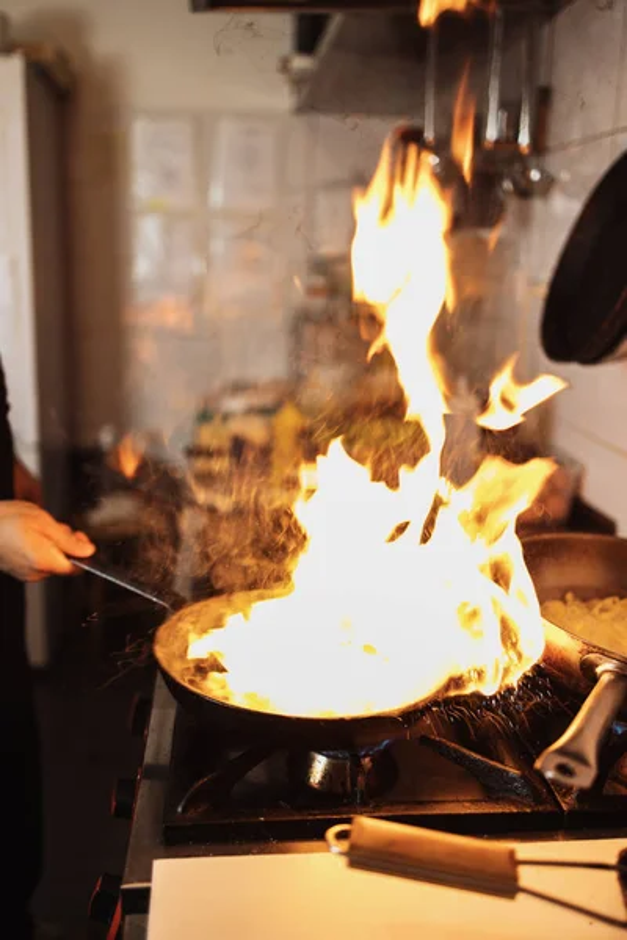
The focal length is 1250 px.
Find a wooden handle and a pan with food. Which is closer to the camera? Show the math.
Wooden handle: pixel (430, 856), depth ≈ 80.8 cm
Pan with food: pixel (251, 712), depth ≈ 94.4 cm
Compare the depths: 80.8 < 94.4
Closer: wooden handle
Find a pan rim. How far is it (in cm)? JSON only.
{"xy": [284, 716], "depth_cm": 94.1}
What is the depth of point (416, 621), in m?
1.134
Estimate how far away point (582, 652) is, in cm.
98.0
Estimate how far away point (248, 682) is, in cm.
104.7
